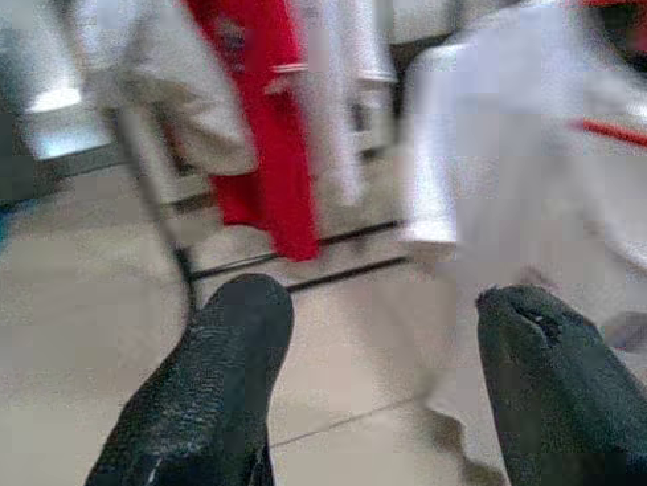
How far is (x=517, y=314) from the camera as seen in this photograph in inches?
3.24

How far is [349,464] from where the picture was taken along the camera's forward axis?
930mm

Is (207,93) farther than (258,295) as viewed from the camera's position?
Yes

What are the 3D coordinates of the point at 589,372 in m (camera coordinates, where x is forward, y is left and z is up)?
(0.067, -0.034, -0.017)

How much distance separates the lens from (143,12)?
785mm

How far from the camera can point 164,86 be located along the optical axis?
882 millimetres

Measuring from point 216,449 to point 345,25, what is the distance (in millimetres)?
909

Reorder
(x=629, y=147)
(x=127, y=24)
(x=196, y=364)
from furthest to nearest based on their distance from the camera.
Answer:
(x=127, y=24) → (x=629, y=147) → (x=196, y=364)

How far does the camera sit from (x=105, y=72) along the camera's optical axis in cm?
81.9

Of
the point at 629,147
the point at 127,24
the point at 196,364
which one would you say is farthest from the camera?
the point at 127,24

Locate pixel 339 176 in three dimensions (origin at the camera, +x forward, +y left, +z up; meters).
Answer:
(1.054, -0.032, 0.128)

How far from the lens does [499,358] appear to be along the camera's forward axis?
8.9 centimetres

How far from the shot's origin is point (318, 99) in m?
0.97

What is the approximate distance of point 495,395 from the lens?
92mm

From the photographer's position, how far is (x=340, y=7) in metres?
0.88

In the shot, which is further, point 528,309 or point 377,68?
point 377,68

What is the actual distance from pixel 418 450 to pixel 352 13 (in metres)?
0.74

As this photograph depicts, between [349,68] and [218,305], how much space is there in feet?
2.92

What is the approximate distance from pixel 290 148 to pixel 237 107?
122 mm

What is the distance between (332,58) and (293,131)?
15.1 cm

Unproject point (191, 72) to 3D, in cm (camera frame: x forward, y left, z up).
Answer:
(85.5, 20.6, 26.6)
